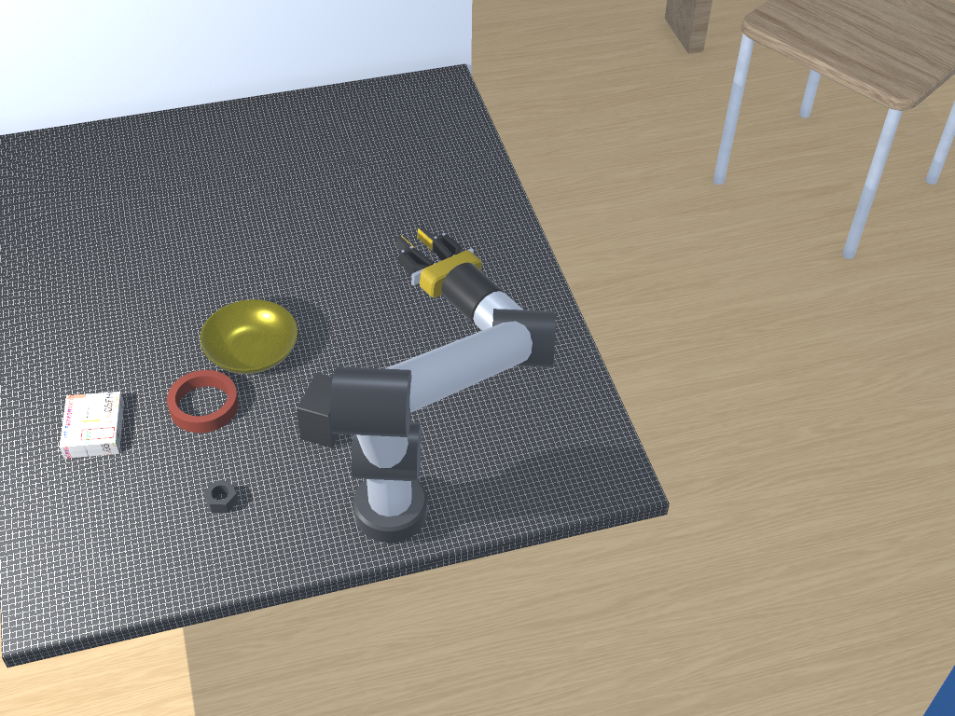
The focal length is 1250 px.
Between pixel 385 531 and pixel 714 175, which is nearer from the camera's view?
pixel 385 531

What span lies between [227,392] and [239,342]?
0.334 ft

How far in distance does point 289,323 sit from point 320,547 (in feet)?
1.29

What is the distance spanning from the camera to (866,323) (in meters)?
2.81

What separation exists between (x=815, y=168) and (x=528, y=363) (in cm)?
178.4

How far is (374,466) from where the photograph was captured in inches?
61.91

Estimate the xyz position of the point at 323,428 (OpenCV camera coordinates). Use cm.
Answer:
(-21.6, 9.9, 175.3)

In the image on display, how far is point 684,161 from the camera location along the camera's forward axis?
3182mm

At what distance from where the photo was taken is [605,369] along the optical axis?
189.0cm

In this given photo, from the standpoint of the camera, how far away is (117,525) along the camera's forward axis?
169.1 cm

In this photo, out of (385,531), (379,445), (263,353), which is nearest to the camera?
(379,445)

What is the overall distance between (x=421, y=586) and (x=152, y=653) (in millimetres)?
499

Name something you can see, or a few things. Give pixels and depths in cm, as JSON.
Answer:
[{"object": "block", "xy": [316, 412], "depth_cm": 173.2}, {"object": "bowl", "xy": [248, 336], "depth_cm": 191.9}]

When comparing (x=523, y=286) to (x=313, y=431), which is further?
(x=523, y=286)

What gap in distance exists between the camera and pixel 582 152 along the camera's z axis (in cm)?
320.1

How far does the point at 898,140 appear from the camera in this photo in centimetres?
325.3

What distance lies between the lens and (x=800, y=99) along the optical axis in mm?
3363

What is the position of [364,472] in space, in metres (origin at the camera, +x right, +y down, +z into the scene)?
(-0.143, 0.144, 1.579)
